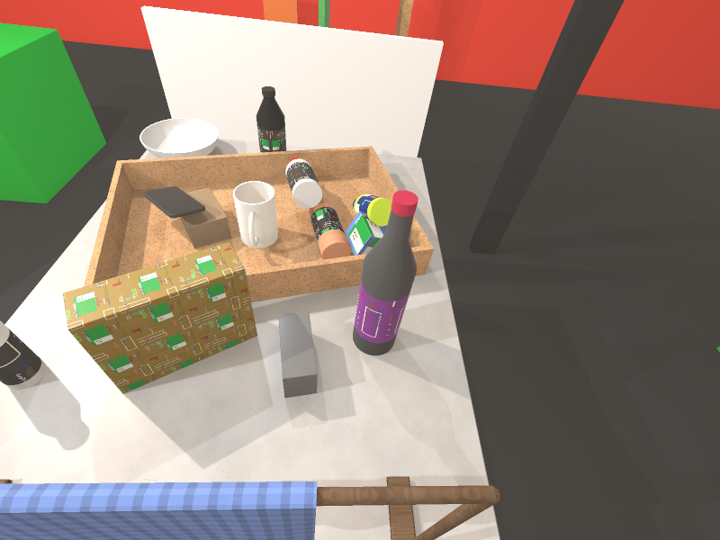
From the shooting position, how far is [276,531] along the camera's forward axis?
0.811 feet

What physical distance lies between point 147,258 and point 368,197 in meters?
0.455

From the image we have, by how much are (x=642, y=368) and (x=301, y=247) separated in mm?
1583

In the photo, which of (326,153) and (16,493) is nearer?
(16,493)

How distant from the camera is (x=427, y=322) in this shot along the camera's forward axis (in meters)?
0.685

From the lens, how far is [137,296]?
17.97 inches

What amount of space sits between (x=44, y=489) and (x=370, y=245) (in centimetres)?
57.1

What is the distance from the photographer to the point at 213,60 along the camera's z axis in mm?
1018

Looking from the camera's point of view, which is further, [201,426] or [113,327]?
[201,426]

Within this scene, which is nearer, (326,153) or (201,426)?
(201,426)

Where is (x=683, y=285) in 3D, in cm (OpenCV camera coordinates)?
(170.1, 8.3, 191.9)

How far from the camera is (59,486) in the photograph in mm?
204

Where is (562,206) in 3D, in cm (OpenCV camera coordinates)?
(129.0, -40.3, 231.9)

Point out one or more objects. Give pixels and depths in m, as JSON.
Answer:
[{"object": "bottle", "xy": [386, 281], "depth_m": 0.489}, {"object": "phone", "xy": [174, 202], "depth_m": 0.725}, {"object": "box", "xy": [206, 220], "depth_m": 0.727}]

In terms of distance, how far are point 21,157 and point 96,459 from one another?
1886 millimetres

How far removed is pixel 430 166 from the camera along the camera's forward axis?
249.9 centimetres

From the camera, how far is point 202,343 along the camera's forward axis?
562 mm

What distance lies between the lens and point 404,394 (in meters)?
0.583
